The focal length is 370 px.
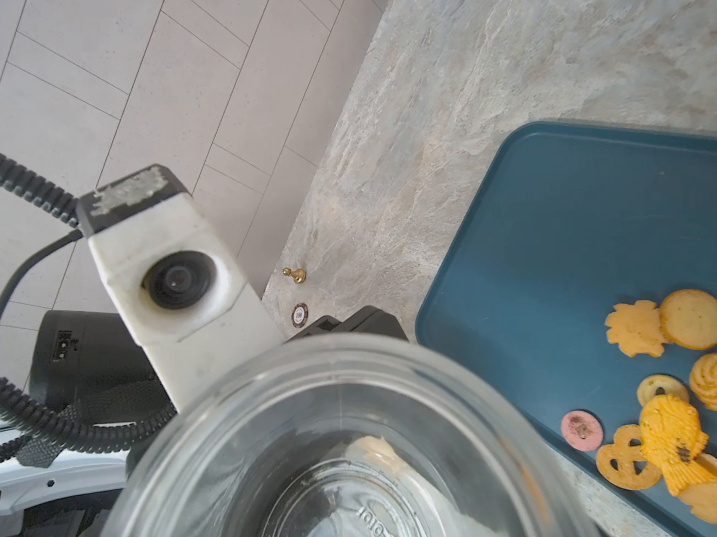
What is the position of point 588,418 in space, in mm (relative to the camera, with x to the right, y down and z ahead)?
(197, 121, 320)

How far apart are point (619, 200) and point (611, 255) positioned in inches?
1.91

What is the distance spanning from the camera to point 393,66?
0.62m

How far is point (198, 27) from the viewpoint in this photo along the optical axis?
1.879 feet

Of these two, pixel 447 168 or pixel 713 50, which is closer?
pixel 713 50

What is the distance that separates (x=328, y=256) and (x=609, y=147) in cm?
39.6

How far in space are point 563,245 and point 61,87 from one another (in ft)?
2.17

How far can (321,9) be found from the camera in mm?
675

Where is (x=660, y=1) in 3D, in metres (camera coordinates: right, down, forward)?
(0.292, -0.240, 0.374)

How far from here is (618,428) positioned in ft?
0.99

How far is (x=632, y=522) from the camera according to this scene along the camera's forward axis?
29.2 cm

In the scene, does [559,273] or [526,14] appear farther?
[526,14]

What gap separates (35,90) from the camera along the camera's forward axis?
48.6cm

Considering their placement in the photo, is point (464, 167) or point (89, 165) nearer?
point (464, 167)

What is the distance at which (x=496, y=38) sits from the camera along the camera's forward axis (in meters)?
0.49

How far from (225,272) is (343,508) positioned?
0.07 meters

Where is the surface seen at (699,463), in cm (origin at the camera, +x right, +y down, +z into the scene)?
(24.0, 12.9, 26.5)

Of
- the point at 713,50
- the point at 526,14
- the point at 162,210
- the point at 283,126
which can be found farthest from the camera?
the point at 283,126

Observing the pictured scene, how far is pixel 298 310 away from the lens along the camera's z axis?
636 millimetres

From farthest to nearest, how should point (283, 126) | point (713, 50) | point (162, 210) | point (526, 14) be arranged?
point (283, 126)
point (526, 14)
point (713, 50)
point (162, 210)

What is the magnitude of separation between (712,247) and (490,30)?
14.21 inches

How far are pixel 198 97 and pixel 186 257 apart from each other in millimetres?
598

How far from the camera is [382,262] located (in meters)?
0.53
